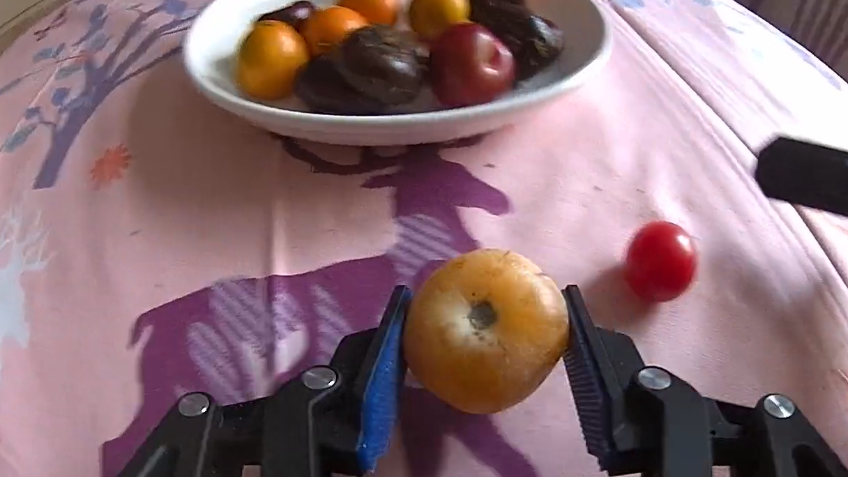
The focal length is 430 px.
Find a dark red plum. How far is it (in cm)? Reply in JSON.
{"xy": [471, 63], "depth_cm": 17.9}
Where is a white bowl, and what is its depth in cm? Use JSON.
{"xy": [562, 87], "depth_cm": 17.6}
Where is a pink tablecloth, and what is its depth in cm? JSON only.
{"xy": [664, 123], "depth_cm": 23.1}
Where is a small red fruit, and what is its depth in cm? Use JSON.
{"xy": [661, 260], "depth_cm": 13.9}
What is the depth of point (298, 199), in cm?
16.8
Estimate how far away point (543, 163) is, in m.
0.199
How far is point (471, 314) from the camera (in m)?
0.098
